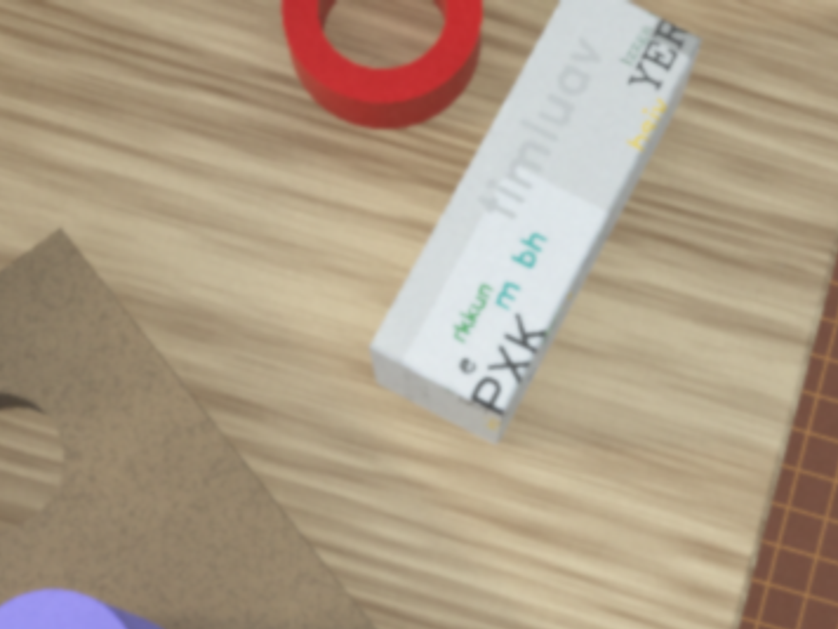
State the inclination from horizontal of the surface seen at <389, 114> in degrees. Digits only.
90
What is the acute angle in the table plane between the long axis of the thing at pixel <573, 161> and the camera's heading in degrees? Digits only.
33
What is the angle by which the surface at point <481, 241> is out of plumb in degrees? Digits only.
90
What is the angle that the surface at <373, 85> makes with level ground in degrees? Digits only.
0
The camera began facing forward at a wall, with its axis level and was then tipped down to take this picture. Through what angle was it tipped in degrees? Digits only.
76
